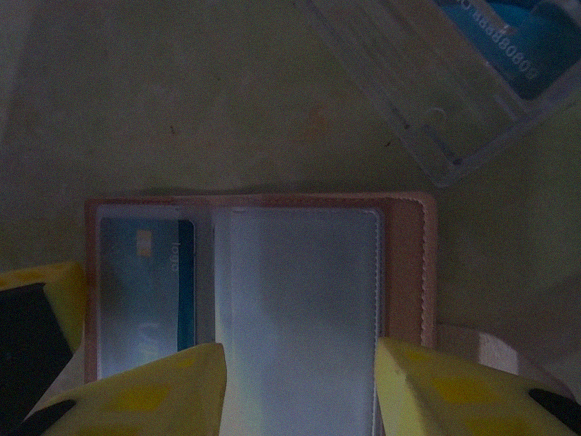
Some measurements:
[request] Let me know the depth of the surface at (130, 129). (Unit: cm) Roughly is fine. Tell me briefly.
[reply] Estimated at 16 centimeters.
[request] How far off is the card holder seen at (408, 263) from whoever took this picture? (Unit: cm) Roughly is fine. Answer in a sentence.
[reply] It's 10 centimeters away.
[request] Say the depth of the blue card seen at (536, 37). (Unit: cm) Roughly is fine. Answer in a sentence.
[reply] The camera is 10 centimeters from the blue card seen at (536, 37).
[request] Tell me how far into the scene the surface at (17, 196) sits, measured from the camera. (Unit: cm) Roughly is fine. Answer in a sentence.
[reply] The depth is 20 centimeters.
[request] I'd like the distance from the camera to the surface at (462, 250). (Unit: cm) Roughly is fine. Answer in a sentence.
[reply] It's roughly 11 centimeters from the lens.
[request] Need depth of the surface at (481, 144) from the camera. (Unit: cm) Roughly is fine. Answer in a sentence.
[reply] It's 10 centimeters away.
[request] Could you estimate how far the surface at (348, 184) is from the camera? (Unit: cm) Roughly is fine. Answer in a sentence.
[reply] The camera is 12 centimeters from the surface at (348, 184).
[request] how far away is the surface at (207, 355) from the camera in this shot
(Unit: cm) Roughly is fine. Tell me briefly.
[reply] Estimated at 8 centimeters.
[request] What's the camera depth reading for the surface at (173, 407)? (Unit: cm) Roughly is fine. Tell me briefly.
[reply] Depth: 6 centimeters.
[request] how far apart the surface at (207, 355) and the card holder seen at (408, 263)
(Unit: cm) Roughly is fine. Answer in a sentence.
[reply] My estimate is 6 centimeters.
